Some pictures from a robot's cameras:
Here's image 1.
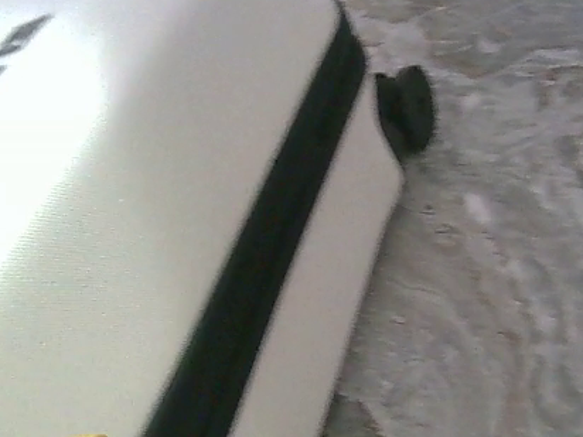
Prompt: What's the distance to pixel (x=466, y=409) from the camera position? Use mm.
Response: About 265 millimeters.

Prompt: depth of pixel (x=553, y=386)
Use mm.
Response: The camera is 249 millimeters from pixel (x=553, y=386).

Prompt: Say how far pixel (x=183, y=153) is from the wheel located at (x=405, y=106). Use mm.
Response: My estimate is 217 millimeters.

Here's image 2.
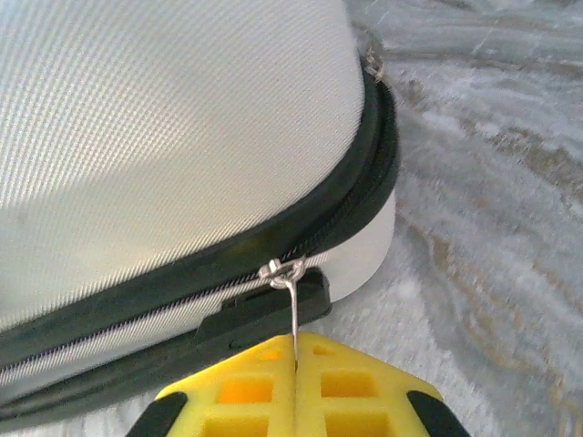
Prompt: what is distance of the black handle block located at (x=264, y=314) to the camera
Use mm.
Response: Roughly 124 millimeters.

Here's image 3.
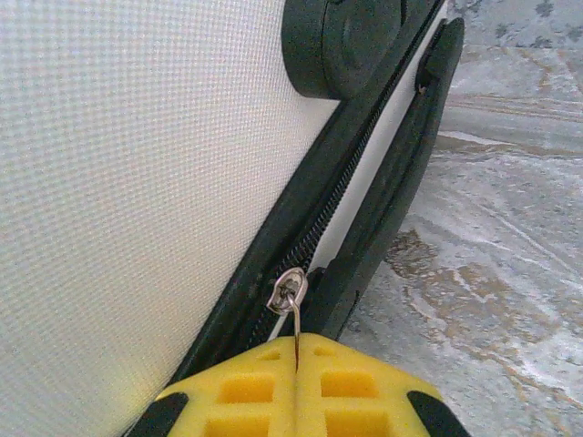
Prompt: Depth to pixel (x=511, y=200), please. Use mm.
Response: Around 210 millimeters.

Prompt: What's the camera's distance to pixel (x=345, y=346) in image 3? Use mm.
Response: It's about 82 millimeters away.

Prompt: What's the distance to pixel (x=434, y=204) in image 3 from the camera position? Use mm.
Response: The camera is 223 millimeters from pixel (x=434, y=204) in image 3.

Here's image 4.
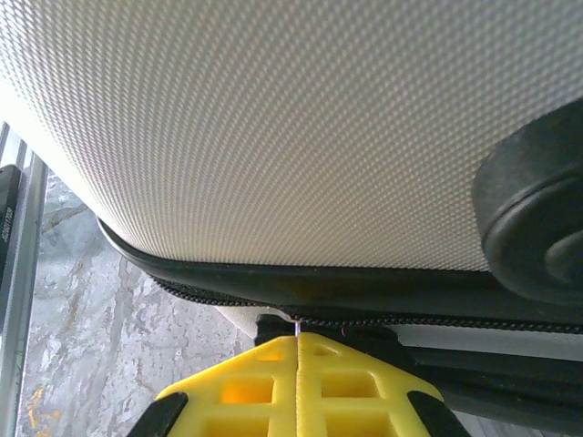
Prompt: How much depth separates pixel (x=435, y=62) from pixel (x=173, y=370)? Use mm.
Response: That's about 158 millimeters.

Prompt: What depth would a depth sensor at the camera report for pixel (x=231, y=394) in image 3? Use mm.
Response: I'd estimate 71 millimeters.

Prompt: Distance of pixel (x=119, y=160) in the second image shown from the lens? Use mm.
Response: Estimated at 82 millimeters.

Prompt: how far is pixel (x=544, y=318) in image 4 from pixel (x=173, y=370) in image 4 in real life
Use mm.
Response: They're about 187 millimeters apart.

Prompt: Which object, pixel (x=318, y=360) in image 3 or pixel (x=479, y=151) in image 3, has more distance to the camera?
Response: Pixel (x=479, y=151) in image 3, by depth.

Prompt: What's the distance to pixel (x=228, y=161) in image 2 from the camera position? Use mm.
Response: Its depth is about 92 millimeters.

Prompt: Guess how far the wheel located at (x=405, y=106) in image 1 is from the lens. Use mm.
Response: About 377 millimeters.

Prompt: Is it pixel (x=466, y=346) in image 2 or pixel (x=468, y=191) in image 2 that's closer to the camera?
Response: Closer: pixel (x=466, y=346) in image 2

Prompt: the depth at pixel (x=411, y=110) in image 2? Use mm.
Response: Depth: 281 millimeters.

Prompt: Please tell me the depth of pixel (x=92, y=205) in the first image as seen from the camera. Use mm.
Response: Pixel (x=92, y=205) in the first image sits about 178 millimeters away.

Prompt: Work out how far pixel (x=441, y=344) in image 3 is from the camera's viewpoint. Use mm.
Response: It's roughly 176 millimeters from the lens.

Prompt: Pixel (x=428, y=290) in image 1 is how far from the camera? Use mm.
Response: It's roughly 324 millimeters from the lens.

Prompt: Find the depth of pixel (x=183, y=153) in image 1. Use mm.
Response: I'd estimate 201 millimeters.

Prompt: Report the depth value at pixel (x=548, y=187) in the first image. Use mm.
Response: Pixel (x=548, y=187) in the first image sits about 327 millimeters away.

